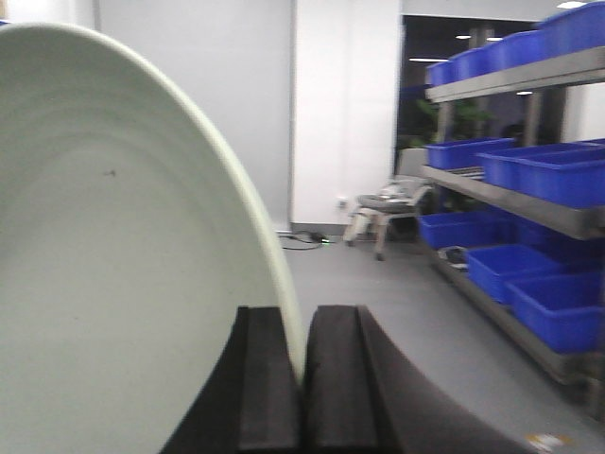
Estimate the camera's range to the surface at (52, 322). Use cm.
I'd estimate 16.5 cm.
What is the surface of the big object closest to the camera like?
It is smooth and plain, with a few tiny dark specks.
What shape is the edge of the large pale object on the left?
Its edge is a smooth, rounded curve.
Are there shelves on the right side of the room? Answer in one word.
Yes
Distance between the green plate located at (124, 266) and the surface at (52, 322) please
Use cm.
3.5 cm or so.
